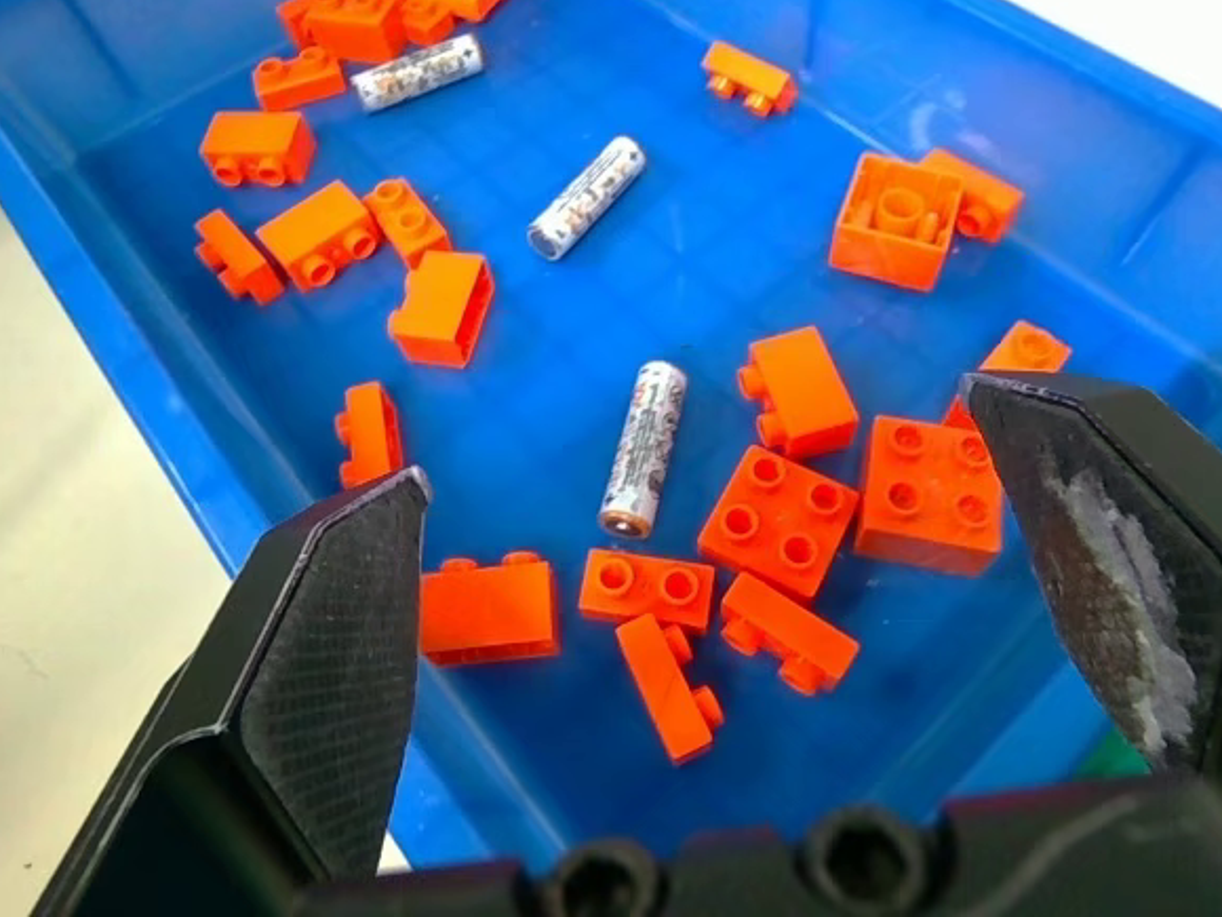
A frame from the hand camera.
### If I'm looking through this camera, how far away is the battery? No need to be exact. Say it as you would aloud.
Eight inches.

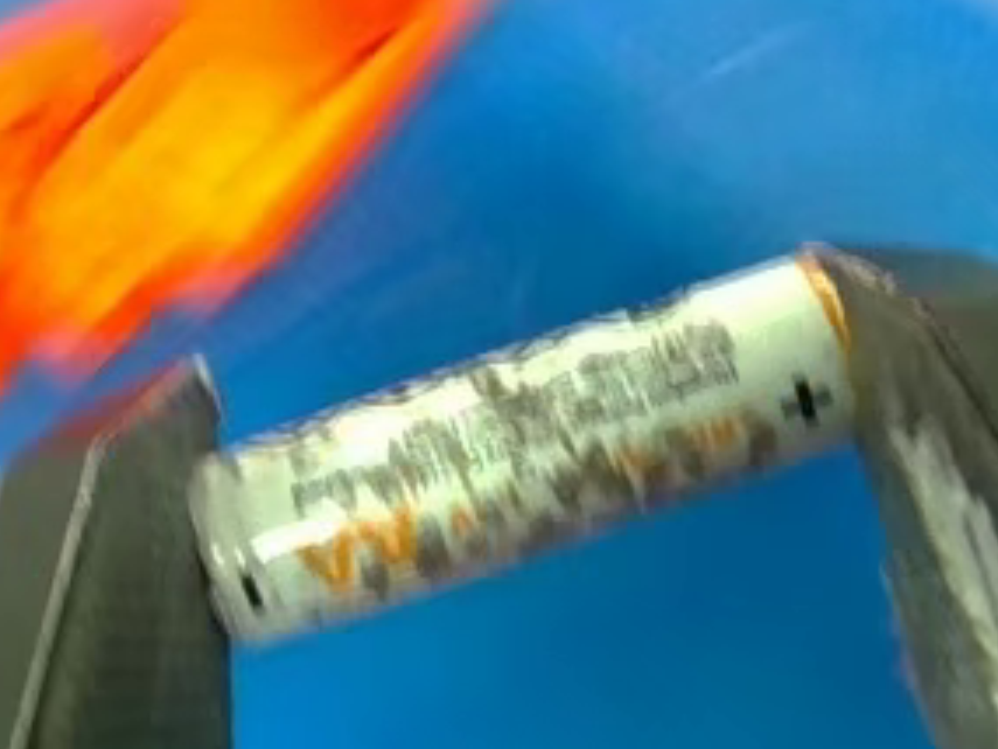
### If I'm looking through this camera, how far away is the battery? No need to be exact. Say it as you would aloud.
Four inches.

